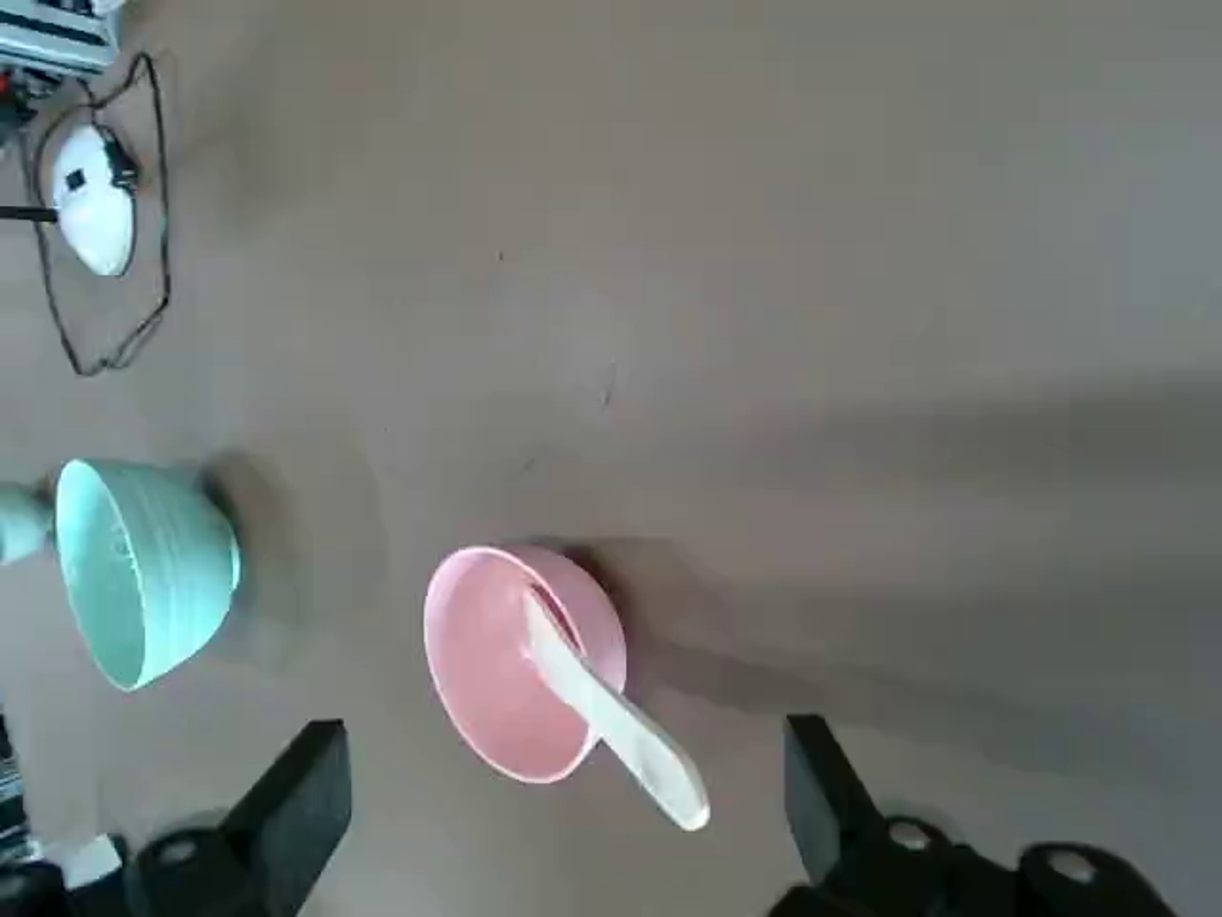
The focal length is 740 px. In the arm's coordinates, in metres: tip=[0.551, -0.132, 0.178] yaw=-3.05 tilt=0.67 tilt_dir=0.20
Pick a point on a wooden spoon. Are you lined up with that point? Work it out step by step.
Wooden spoon: at (623, 719)
Where the gripper would land if it went straight down: (872, 532)
Error right in the image ~ -0.059 m
Error up in the image ~ -0.062 m
Image right, in the arm's axes = (cos(yaw), sin(yaw)) = (cos(-3.05), sin(-3.05)) = (-0.996, -0.091)
Image up, in the arm's axes = (-sin(yaw), cos(yaw)) = (0.091, -0.996)
Move = error right * image right + error up * image up = -0.059 * (-0.996, -0.091) + (-0.062) * (0.091, -0.996) = (0.053, 0.067) m
Goal = tip + move = (0.551, -0.132) + (0.053, 0.067) = (0.604, -0.065) m
Length of the move = sqrt(0.053**2 + 0.067**2) = 0.085 m
Lined up (within 0.02 m)? 0.085 >= 0.02, so no
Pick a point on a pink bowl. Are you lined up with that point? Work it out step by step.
Pink bowl: at (520, 660)
Where the gripper would land if it went straight down: (872, 532)
Error right in the image ~ -0.186 m
Error up in the image ~ -0.102 m
Image right, in the arm's axes = (cos(yaw), sin(yaw)) = (cos(-3.05), sin(-3.05)) = (-0.996, -0.091)
Image up, in the arm's axes = (-sin(yaw), cos(yaw)) = (0.091, -0.996)
Move = error right * image right + error up * image up = -0.186 * (-0.996, -0.091) + (-0.102) * (0.091, -0.996) = (0.176, 0.119) m
Goal = tip + move = (0.551, -0.132) + (0.176, 0.119) = (0.727, -0.013) m
Length of the move = sqrt(0.176**2 + 0.119**2) = 0.212 m
Lined up (within 0.02 m)? 0.212 >= 0.02, so no
